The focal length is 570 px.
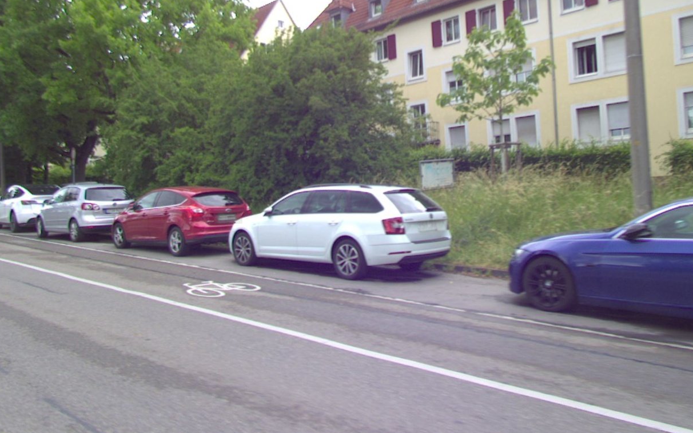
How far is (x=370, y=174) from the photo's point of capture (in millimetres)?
16048

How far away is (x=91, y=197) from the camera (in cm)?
1606

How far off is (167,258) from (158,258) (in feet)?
1.13

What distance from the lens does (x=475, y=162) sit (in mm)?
21143

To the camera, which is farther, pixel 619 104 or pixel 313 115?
pixel 619 104

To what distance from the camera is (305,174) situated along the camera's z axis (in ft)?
53.6

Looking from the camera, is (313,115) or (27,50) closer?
(313,115)

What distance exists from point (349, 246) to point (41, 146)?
32507mm

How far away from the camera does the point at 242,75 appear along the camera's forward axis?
55.2 feet

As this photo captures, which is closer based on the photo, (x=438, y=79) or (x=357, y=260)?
(x=357, y=260)

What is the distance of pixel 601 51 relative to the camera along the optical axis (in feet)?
87.4

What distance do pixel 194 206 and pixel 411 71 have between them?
2078 centimetres

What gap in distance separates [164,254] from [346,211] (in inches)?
203

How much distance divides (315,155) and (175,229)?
5516 mm

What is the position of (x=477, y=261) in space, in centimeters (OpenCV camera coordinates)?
(222, 73, 965)

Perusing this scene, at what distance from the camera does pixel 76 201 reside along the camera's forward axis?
639 inches

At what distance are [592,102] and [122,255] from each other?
19.4 metres

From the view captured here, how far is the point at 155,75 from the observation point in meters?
21.6

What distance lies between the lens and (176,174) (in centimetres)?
1924

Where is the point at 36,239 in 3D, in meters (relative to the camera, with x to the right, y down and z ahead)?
(-8.83, 0.61, 16.78)

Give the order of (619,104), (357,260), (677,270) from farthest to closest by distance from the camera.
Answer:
(619,104) → (357,260) → (677,270)

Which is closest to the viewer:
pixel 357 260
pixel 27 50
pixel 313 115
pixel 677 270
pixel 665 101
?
pixel 677 270

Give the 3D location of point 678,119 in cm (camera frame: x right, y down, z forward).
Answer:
(1269, -360, 2102)
